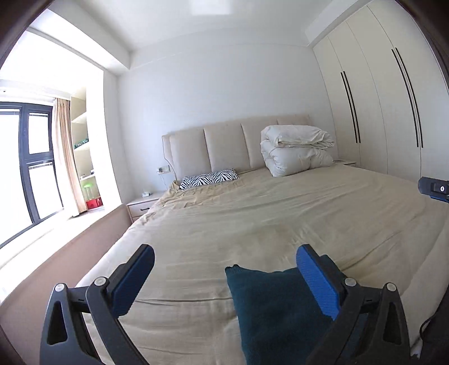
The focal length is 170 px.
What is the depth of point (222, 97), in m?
1.930
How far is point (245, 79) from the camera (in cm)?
186.6
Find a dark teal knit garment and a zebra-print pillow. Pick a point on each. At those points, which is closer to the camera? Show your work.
Dark teal knit garment: at (283, 322), depth ~ 22.3 cm
Zebra-print pillow: at (225, 175), depth ~ 176.0 cm
Compare the depths: 22.3 < 176.0
Closer to the camera: dark teal knit garment
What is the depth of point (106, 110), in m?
1.634
